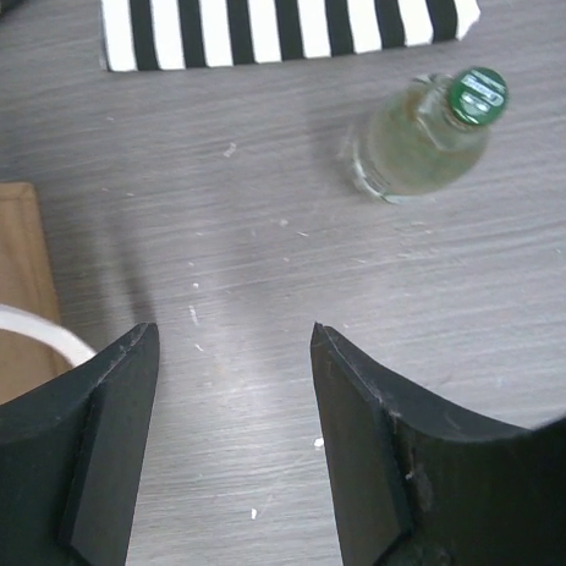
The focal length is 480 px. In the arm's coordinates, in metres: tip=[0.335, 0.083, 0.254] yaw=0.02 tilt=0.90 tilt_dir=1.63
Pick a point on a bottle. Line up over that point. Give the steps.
Bottle: pixel (424, 137)
Spot straight below the gripper: (253, 307)
Error right in the image ≈ 0.092 m
Error up in the image ≈ 0.092 m
Image right, in the arm's axes = (cos(yaw), sin(yaw)) = (cos(0.02), sin(0.02)) = (1.000, 0.020)
Image up, in the arm's axes = (-sin(yaw), cos(yaw)) = (-0.020, 1.000)
Move = error right × image right + error up × image up = 0.092 × (1.000, 0.020) + 0.092 × (-0.020, 1.000) = (0.090, 0.094) m
Target = tip + move = (0.335, 0.083) + (0.090, 0.094) = (0.425, 0.177) m
Distance to move = √(0.090² + 0.094²) = 0.130 m
Lined up before the move (within 0.02 m)? 0.130 ≥ 0.02, so no
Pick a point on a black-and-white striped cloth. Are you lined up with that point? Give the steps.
Black-and-white striped cloth: pixel (164, 25)
Spot straight below the gripper: (253, 307)
Error right in the image ≈ -0.070 m
Error up in the image ≈ 0.220 m
Image right, in the arm's axes = (cos(yaw), sin(yaw)) = (cos(0.02), sin(0.02)) = (1.000, 0.020)
Image up, in the arm's axes = (-sin(yaw), cos(yaw)) = (-0.020, 1.000)
Move = error right × image right + error up × image up = -0.070 × (1.000, 0.020) + 0.220 × (-0.020, 1.000) = (-0.074, 0.219) m
Target = tip + move = (0.335, 0.083) + (-0.074, 0.219) = (0.261, 0.302) m
Distance to move = √((-0.074)² + 0.219²) = 0.231 m
Lined up (within 0.02 m)? 0.231 ≥ 0.02, so no
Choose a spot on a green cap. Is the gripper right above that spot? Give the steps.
Green cap: pixel (479, 89)
Spot straight below the gripper: (253, 307)
Error right in the image ≈ 0.106 m
Error up in the image ≈ 0.103 m
Image right, in the arm's axes = (cos(yaw), sin(yaw)) = (cos(0.02), sin(0.02)) = (1.000, 0.020)
Image up, in the arm's axes = (-sin(yaw), cos(yaw)) = (-0.020, 1.000)
Move = error right × image right + error up × image up = 0.106 × (1.000, 0.020) + 0.103 × (-0.020, 1.000) = (0.104, 0.105) m
Target = tip + move = (0.335, 0.083) + (0.104, 0.105) = (0.439, 0.188) m
Distance to move = √(0.104² + 0.105²) = 0.148 m
Lined up (within 0.02 m)? 0.148 ≥ 0.02, so no
